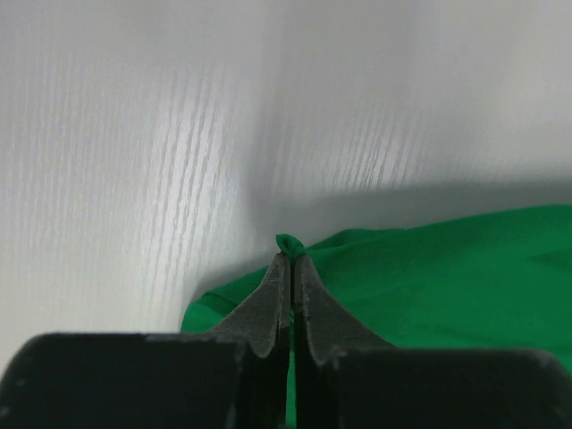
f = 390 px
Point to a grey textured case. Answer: There isn't a grey textured case in this view.
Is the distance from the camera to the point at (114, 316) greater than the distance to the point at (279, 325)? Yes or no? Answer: yes
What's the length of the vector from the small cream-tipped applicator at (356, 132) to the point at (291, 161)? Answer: I can't tell, because I don't see any small cream-tipped applicator.
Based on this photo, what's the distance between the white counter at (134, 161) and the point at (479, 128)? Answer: 0.167 meters
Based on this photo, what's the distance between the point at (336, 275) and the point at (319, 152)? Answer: 0.060 meters
